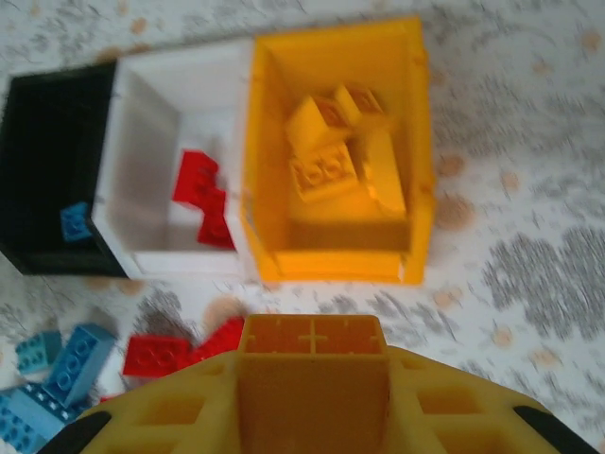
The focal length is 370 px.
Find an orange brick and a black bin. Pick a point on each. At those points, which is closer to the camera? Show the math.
Orange brick: pixel (312, 364), depth ≈ 7.6 cm
Black bin: pixel (38, 123), depth ≈ 35.2 cm
Depths: 7.6 < 35.2
Closer: orange brick
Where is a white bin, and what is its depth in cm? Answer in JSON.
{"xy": [161, 263], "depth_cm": 30.1}
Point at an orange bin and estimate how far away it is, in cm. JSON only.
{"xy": [333, 267], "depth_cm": 26.6}
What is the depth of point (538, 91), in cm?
29.3
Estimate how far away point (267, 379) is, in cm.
7.6
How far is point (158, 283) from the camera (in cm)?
34.3
